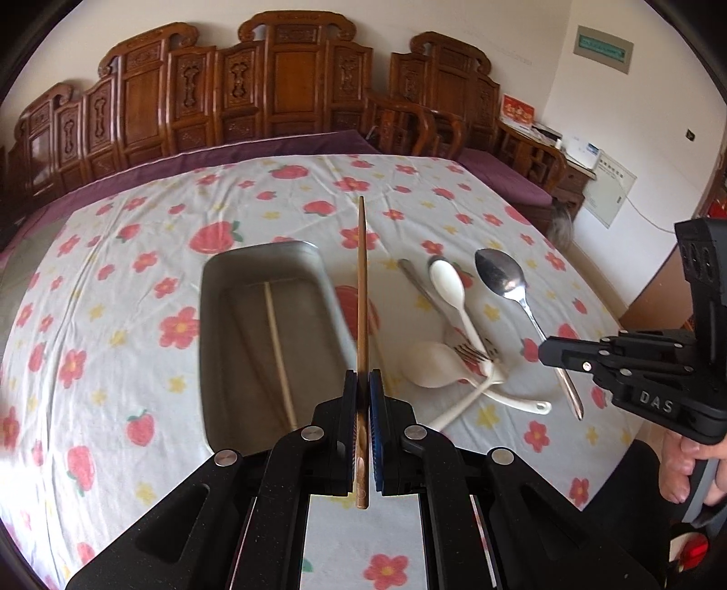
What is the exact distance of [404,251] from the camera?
382 millimetres

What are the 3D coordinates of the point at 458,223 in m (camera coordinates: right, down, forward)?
(0.170, -0.152, 0.461)

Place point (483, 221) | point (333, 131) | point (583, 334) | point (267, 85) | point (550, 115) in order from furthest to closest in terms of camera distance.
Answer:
point (550, 115) > point (333, 131) > point (267, 85) > point (483, 221) > point (583, 334)

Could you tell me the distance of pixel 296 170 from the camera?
516 mm

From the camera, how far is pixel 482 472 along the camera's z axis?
0.066 meters

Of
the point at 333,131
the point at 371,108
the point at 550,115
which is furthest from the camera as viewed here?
the point at 550,115

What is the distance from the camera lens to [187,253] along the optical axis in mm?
325

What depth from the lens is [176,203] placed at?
405 millimetres

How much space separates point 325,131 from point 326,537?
1339 millimetres

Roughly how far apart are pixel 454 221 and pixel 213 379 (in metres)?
0.440

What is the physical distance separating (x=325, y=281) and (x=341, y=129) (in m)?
1.138

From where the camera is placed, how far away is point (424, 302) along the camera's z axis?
324 millimetres

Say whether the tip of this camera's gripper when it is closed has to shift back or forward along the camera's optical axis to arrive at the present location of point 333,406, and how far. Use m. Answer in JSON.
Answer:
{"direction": "back", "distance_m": 0.034}

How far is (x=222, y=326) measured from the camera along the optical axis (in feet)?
0.859

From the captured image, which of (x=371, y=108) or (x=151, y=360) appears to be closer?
(x=151, y=360)

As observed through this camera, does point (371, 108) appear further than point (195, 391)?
Yes

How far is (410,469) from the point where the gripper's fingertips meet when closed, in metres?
0.064

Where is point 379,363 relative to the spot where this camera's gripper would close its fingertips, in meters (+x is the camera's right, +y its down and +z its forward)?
(0.016, 0.018, 0.133)

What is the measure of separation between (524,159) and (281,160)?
126.5cm

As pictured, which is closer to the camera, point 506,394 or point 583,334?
point 506,394

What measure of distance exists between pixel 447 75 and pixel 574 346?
5.038 ft

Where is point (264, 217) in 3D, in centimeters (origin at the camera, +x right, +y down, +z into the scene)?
(-15.1, -14.0, 39.4)

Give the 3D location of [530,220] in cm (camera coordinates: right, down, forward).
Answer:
(76.3, -40.3, 105.9)

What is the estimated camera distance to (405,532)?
16.5 centimetres

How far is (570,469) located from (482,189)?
0.625 metres

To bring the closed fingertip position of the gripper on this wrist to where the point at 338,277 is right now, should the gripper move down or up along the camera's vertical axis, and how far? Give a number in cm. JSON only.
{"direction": "up", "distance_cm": 7.3}

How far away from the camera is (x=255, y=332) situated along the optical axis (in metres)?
0.264
